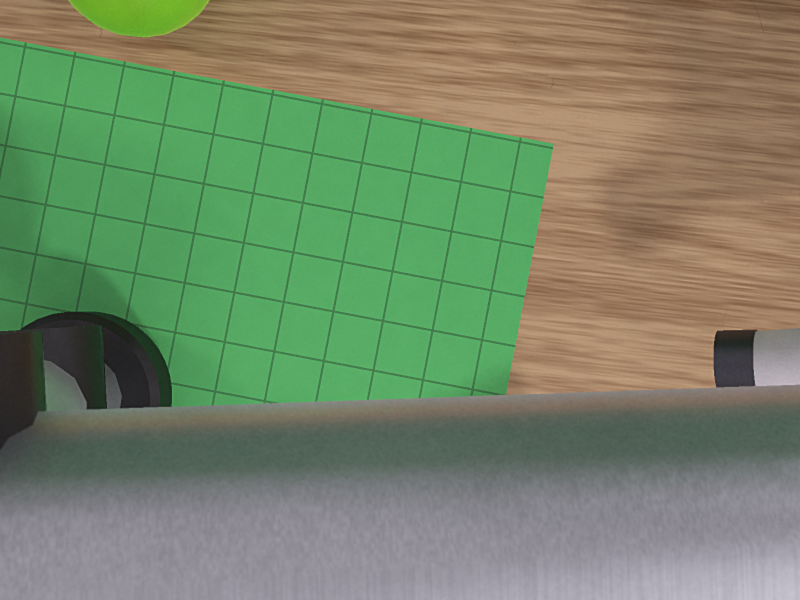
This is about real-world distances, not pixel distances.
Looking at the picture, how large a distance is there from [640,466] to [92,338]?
34.1cm

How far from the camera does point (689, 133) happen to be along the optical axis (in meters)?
0.535

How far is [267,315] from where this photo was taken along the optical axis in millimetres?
533

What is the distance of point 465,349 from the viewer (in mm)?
533

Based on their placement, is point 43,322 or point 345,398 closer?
point 43,322

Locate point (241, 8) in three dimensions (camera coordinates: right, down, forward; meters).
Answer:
(-0.085, -0.156, 0.535)

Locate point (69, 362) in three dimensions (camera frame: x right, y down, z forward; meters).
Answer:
(-0.139, 0.026, 0.423)

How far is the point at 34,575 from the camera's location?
121 mm

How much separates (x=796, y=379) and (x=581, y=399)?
31.6 centimetres

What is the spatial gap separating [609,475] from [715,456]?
0.017m

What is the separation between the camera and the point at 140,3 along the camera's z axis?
47.2cm

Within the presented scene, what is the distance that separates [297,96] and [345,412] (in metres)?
0.410

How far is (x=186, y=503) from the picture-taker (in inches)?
5.02

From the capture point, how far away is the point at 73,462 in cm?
13.1

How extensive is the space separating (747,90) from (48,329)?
373 millimetres

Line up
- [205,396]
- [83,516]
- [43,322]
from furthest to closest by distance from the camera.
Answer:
[205,396]
[43,322]
[83,516]

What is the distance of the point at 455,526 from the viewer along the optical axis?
0.430 feet

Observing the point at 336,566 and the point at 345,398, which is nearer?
the point at 336,566

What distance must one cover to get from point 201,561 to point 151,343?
0.412 meters

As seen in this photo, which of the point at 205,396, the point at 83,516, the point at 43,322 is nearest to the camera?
the point at 83,516

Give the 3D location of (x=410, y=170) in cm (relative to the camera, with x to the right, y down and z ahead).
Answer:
(0.6, -6.9, 53.4)

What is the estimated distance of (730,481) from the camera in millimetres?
139
